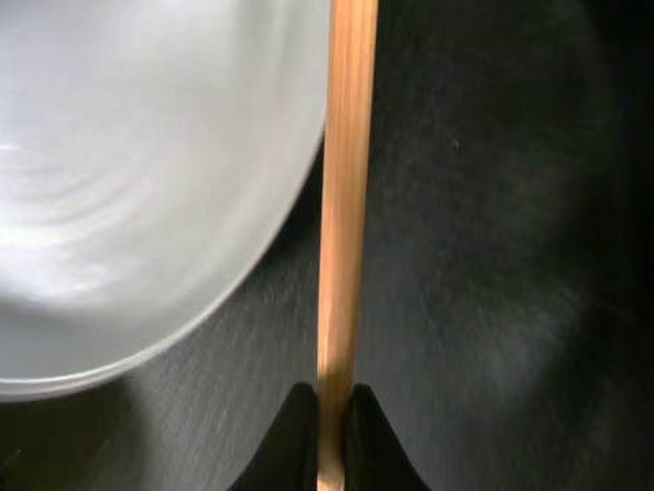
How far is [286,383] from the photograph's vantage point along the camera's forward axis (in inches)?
4.93

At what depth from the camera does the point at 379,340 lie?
120mm

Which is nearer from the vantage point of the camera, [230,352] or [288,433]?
[288,433]

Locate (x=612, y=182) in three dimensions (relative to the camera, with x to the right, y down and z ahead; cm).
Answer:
(6.9, -1.5, 10.5)

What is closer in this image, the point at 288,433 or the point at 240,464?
the point at 288,433

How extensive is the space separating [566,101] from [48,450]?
18.1 cm

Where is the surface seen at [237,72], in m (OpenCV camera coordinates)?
(-0.022, -0.043, 0.111)

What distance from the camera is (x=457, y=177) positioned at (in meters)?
0.111

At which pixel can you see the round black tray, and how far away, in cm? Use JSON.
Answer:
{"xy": [538, 273], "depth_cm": 11.1}

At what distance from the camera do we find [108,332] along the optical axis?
12.7cm

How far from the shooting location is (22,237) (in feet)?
0.426

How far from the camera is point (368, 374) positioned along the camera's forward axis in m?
0.121

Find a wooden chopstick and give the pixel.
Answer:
(348, 164)

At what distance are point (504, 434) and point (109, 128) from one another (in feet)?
0.444

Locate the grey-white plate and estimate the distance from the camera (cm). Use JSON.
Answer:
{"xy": [102, 177], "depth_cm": 12.3}

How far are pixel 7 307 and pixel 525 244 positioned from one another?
148mm

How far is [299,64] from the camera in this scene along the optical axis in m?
0.108

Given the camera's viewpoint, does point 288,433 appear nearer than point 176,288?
Yes

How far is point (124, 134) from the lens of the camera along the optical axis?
0.120m

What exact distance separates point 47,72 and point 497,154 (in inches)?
4.80
